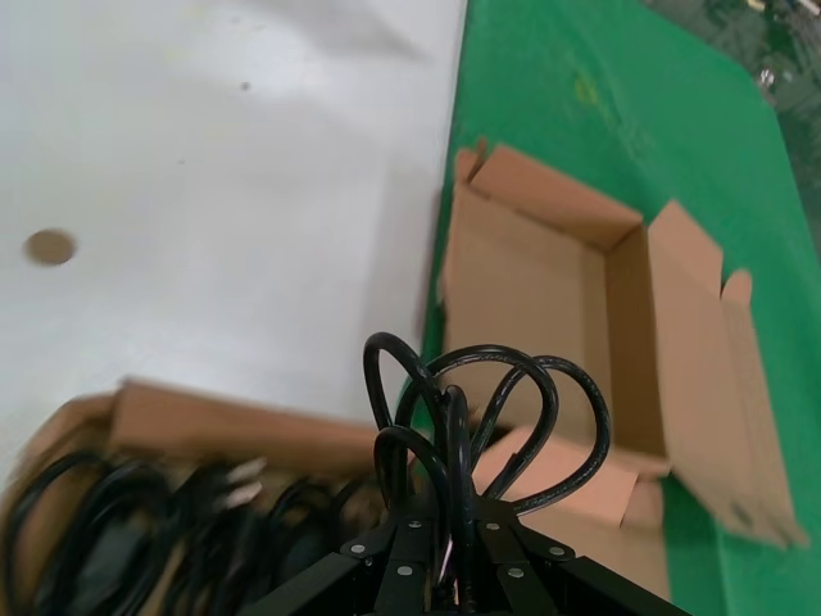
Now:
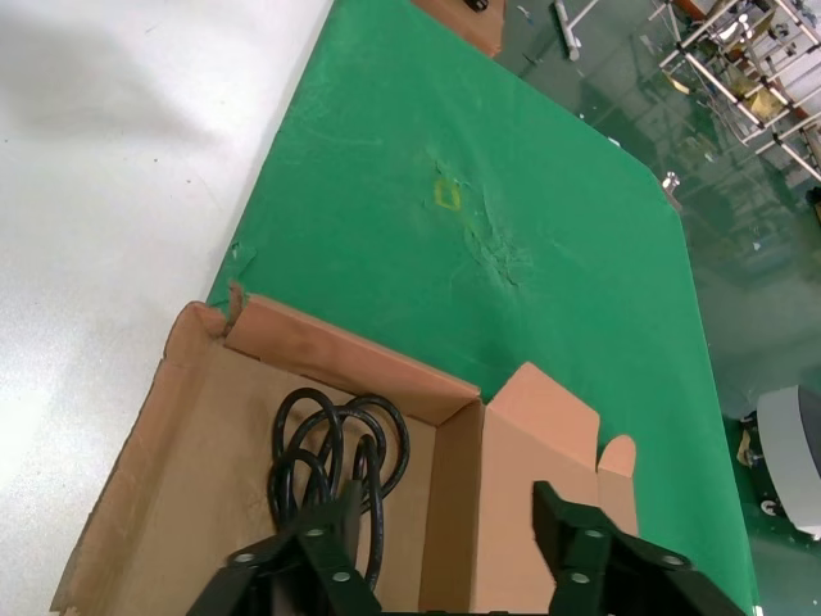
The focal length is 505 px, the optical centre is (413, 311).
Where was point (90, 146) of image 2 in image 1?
[356, 60]
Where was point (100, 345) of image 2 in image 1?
[396, 186]
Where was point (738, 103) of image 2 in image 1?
[819, 15]
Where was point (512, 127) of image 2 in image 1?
[625, 37]
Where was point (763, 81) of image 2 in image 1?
out of view
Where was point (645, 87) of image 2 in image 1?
[715, 8]
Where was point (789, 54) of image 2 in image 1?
out of view
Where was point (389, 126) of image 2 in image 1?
[535, 39]
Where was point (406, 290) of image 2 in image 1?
[569, 160]
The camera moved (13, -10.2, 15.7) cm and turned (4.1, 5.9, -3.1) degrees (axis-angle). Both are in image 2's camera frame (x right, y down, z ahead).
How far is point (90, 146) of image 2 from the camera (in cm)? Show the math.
Match in image 1: (356, 60)
Lens distortion: small
With the camera's turn undone = (356, 60) rotated by (-4.1, -5.9, 3.1) degrees = (318, 96)
Parallax in x = 318 - 90 = 228 px
Pixels from centre = 318 - 413 = -95 px
Depth = (focal length × move right - pixels from centre × move ahead) / parallax = (505 × 13 - (-95) × 15.7) / 228 = (6565 - (-1491.5)) / 228 = 8056.5 / 228 = 35.3 cm
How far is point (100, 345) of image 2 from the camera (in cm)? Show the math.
Match in image 1: (396, 186)
Lens distortion: small
With the camera's turn undone = (396, 186) rotated by (-4.1, -5.9, 3.1) degrees = (350, 221)
Parallax in x = 350 - 100 = 250 px
Pixels from centre = 350 - 413 = -63 px
Depth = (focal length × move right - pixels from centre × move ahead) / parallax = (505 × 13 - (-63) × 15.7) / 250 = (6565 - (-989.1)) / 250 = 7554.1 / 250 = 30.2 cm
